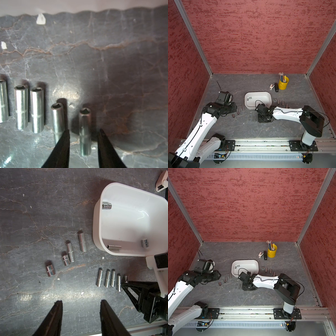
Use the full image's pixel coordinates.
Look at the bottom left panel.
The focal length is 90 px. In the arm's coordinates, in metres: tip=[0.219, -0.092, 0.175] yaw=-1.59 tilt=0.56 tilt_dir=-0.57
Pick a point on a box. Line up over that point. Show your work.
Box: pixel (132, 221)
Spot straight below the gripper: (61, 271)
Gap right in the picture ≈ 0.237 m
Gap up in the picture ≈ 0.145 m
Picture right, in the arm's axes = (cos(yaw), sin(yaw)) = (cos(-1.59), sin(-1.59)) = (-0.019, -1.000)
Picture up, in the arm's axes = (-sin(yaw), cos(yaw)) = (1.000, -0.019)
Move = gap right · picture right + gap up · picture up = 0.237 · (-0.019, -1.000) + 0.145 · (1.000, -0.019) = (0.140, -0.240) m
New position = tip + move = (0.219, -0.092) + (0.140, -0.240) = (0.359, -0.332) m
Length of the move = √(0.140² + (-0.240)²) = 0.278 m
Already lined up (within 0.02 m)? 0.278 ≥ 0.02, so no
